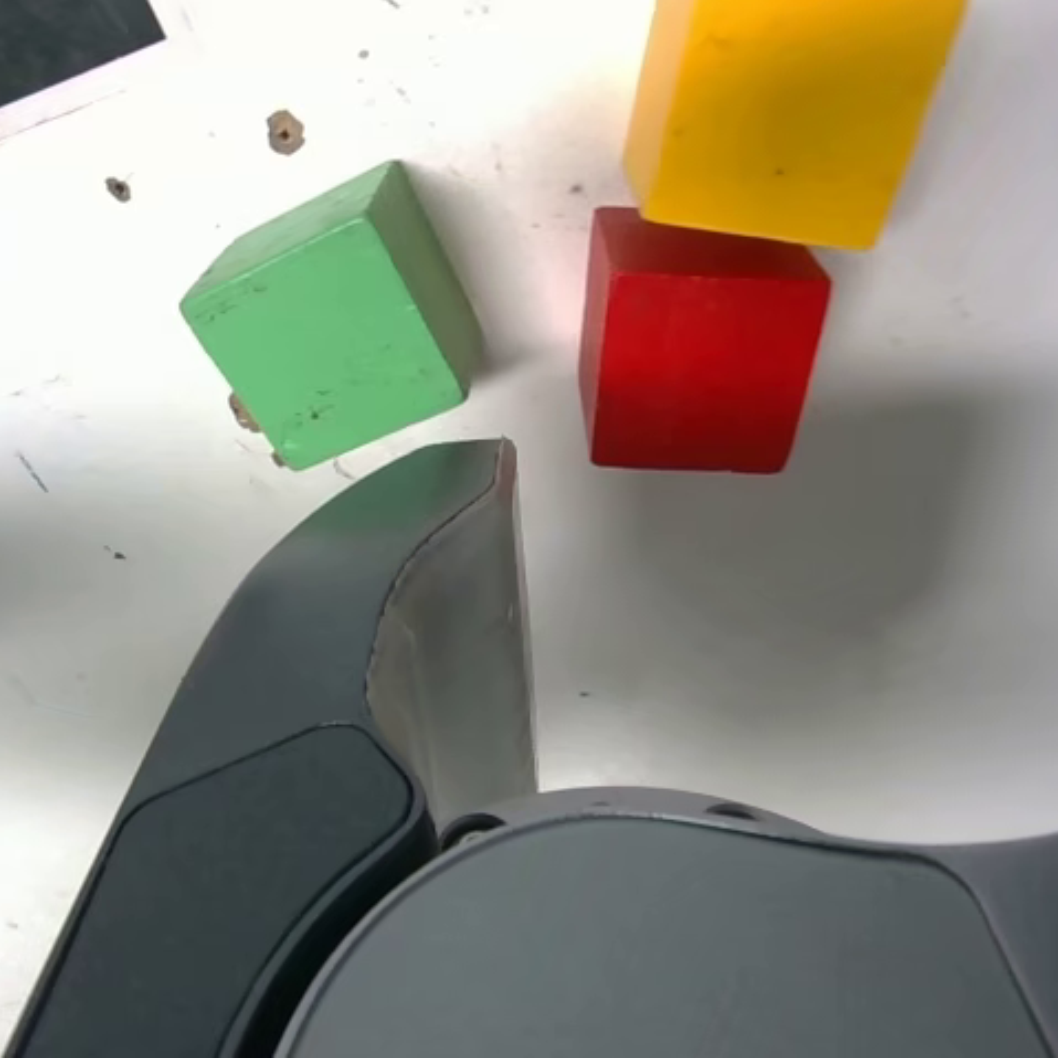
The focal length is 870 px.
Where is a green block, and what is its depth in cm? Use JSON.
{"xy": [332, 316], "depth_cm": 15.4}
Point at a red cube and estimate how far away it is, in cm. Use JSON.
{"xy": [701, 334], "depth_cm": 15.5}
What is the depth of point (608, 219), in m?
0.172
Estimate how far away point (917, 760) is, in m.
0.285
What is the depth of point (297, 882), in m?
0.063
